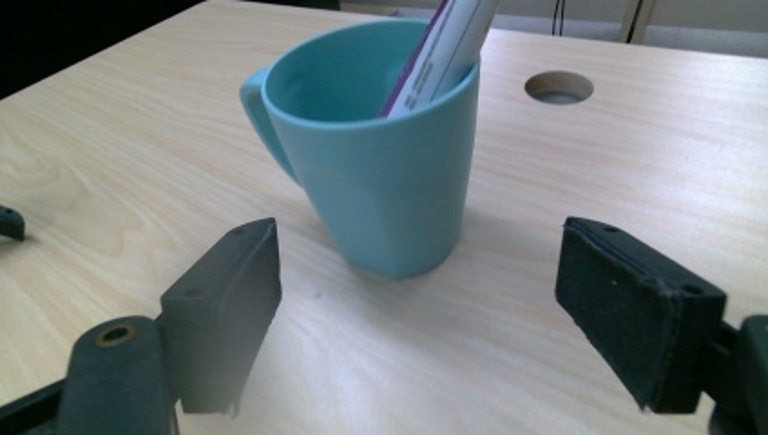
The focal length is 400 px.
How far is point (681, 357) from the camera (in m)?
0.065
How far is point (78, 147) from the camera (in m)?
0.350
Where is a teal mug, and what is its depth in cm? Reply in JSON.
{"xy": [384, 154], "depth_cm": 13.6}
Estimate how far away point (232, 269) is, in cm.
7.5
